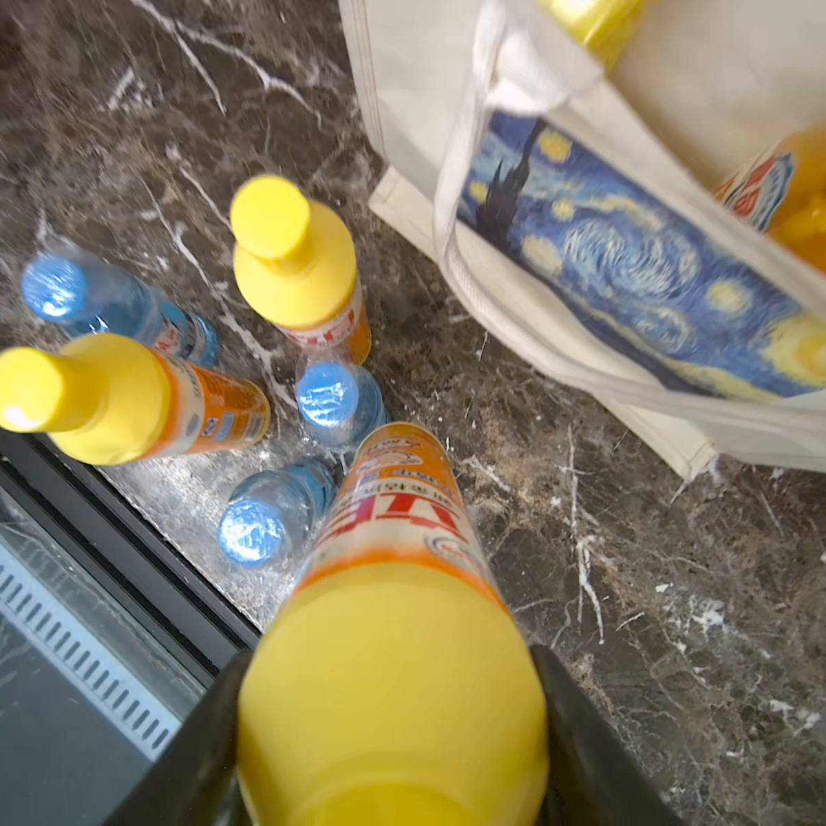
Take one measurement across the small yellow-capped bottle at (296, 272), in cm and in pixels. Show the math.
True size ≈ 5.1 cm
Opposite edges: (237, 284), (355, 261)
Apparent size = √((355 - 237)² + (284 - 261)²) = 120 px
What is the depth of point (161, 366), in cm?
21.0
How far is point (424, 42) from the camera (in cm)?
22.2
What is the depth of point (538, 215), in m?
0.266
